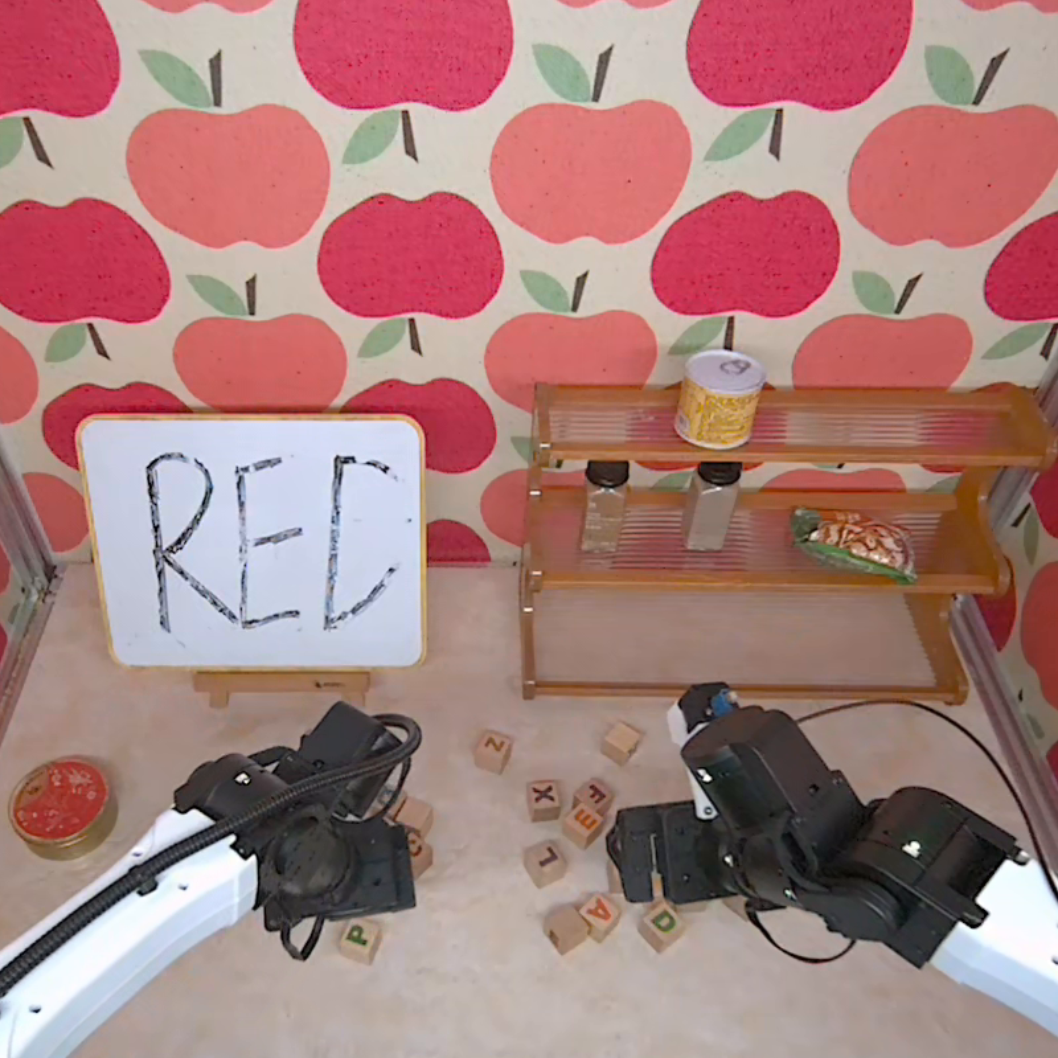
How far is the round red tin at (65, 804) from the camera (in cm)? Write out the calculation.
Real size ≈ 9.7 cm
Opposite edges: (29, 840), (101, 767)
Size in the image = √((101 - 29)² + (840 - 767)²) = 103 px
Focal length ≈ 970 px
Depth = focal length · real size / size in the image = 970 · 9.7 / 103 = 91.3 cm
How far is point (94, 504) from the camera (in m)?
0.99
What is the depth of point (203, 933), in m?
0.53
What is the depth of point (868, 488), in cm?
116.0
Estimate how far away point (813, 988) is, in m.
0.90
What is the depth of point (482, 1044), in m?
0.86
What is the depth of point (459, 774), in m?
1.05
